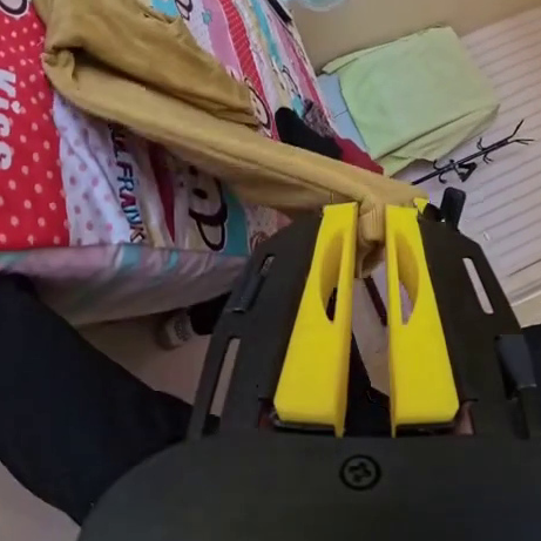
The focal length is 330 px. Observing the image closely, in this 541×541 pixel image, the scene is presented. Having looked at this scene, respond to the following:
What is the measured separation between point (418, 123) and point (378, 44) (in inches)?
33.14

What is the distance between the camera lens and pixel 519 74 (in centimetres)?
198.7

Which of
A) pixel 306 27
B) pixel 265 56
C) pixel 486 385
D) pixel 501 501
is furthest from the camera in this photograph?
pixel 306 27

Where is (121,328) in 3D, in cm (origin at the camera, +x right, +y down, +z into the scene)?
(-47.7, 18.7, 103.3)

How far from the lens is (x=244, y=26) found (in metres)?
0.94

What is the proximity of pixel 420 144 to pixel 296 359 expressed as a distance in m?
2.66

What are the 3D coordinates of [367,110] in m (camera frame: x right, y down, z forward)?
(0.715, -1.248, 2.311)

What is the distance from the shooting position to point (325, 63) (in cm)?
243.7

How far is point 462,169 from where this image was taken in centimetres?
226.6

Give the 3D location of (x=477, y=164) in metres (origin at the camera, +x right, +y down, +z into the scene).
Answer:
(1.660, -0.849, 2.236)

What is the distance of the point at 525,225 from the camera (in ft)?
7.22

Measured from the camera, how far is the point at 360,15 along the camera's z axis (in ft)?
6.28

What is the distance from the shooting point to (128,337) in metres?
1.05

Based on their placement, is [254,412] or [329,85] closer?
[254,412]

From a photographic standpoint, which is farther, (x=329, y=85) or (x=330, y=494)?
(x=329, y=85)

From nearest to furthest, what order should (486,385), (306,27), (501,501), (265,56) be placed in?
(501,501), (486,385), (265,56), (306,27)

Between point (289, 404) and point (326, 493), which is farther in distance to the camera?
point (289, 404)

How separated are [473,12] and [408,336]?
10.825 feet

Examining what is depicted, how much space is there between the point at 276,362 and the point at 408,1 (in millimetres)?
2815

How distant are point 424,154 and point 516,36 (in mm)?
1595

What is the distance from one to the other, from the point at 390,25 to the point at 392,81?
494 mm

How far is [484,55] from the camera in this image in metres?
2.11

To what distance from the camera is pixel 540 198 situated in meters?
2.10
